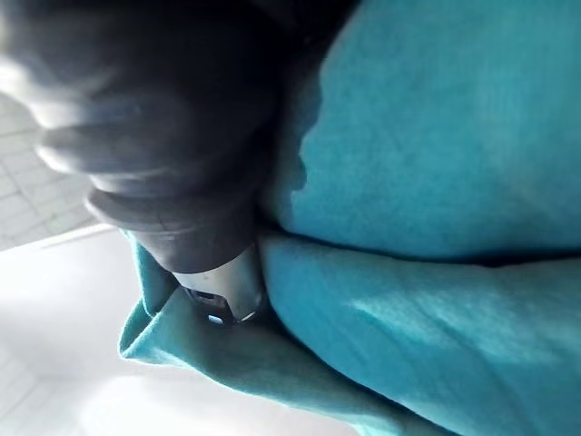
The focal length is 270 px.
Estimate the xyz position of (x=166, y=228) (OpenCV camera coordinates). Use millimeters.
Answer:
(-26, 0, 61)

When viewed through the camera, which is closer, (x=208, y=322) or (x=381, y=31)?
(x=381, y=31)

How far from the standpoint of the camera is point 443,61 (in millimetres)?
37

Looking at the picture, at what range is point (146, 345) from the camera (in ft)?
0.27

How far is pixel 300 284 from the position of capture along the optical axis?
0.216 ft

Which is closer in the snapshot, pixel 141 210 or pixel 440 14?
pixel 440 14

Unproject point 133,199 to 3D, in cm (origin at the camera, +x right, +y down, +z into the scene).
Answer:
(-3.2, -0.6, 5.9)

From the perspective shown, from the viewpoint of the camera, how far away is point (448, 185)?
0.148 ft

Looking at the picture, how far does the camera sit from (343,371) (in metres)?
0.07

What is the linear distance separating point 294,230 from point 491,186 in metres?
0.04

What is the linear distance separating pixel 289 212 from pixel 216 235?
0.02 m

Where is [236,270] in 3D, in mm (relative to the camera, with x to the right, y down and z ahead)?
(-12, 11, 73)

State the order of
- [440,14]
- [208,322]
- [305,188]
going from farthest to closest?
[208,322], [305,188], [440,14]

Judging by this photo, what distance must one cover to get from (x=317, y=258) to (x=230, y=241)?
2.2 centimetres

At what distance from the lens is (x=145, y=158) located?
0.167 feet

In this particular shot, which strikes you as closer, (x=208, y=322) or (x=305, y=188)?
(x=305, y=188)

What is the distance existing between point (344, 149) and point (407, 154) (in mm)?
11

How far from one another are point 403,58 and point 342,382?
0.07 meters

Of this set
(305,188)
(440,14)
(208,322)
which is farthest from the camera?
(208,322)

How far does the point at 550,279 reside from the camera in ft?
0.14

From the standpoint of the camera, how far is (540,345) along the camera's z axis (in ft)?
0.15

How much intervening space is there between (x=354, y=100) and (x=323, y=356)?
0.196 ft

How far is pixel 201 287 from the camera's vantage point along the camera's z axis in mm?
74
